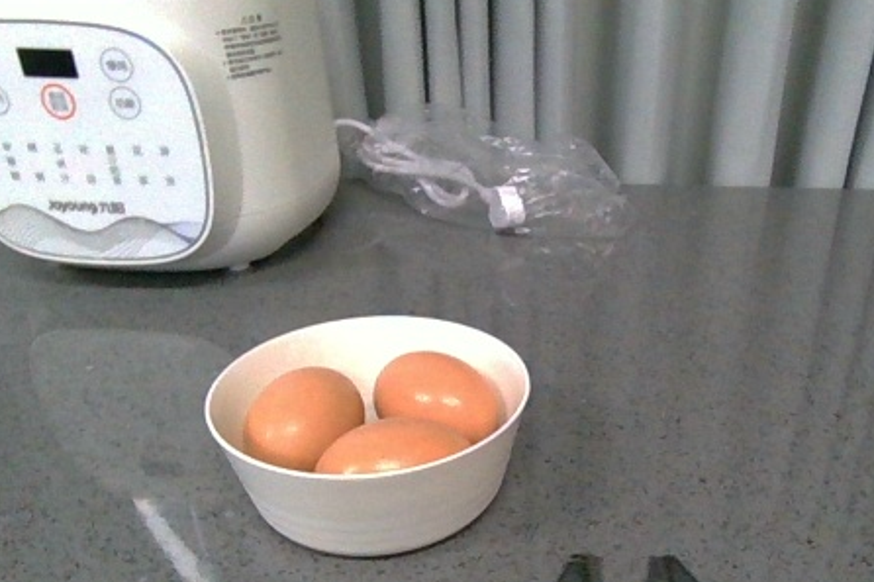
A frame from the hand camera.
Query: To get the white appliance seen at column 130, row 69 over to the egg seen at column 434, row 387, would it have to go right or left in the image?
Result: right
Query: In the picture, would the bowl seen at column 398, row 510 be moved right or left to get to the white appliance seen at column 130, row 69?
Result: left
Query: The white appliance seen at column 130, row 69 is staying where it is; to get the bowl seen at column 398, row 510 there, must it go farther from the camera or closer to it?
Result: farther
Query: Is the bowl seen at column 398, row 510 less broad than 10 inches? True or false?
Result: true
